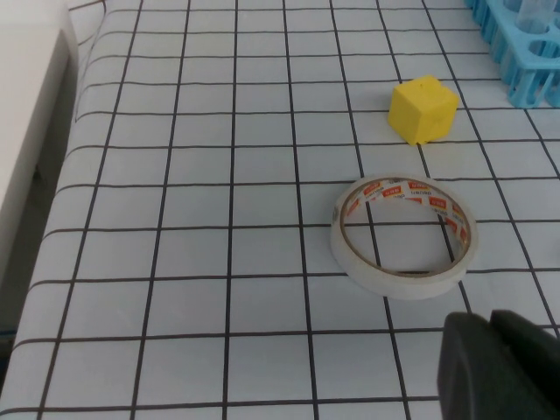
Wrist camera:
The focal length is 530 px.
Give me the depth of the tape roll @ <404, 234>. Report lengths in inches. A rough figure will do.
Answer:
15 in
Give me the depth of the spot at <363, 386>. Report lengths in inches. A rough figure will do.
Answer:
12 in
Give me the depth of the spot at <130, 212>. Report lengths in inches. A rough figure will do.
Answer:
16 in
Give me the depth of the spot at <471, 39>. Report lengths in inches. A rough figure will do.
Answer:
22 in
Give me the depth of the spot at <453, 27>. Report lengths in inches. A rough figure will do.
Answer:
23 in
